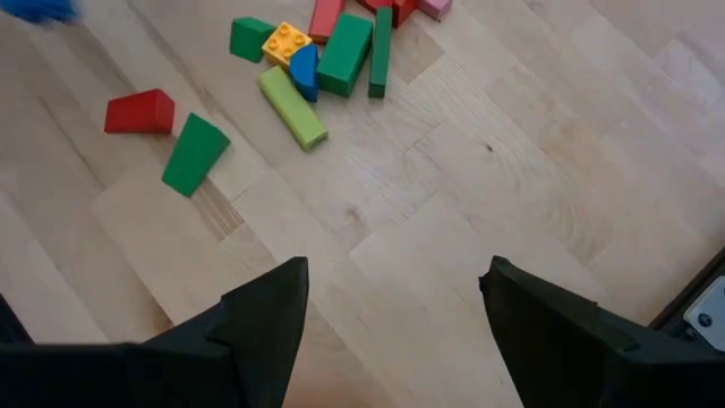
Would turning the camera left reduce the error in centring the green block at (202, 142)?
yes

Printing this photo line by line beginning at the top, would the green block at (202, 142) start printing later than the yellow studded square?
yes

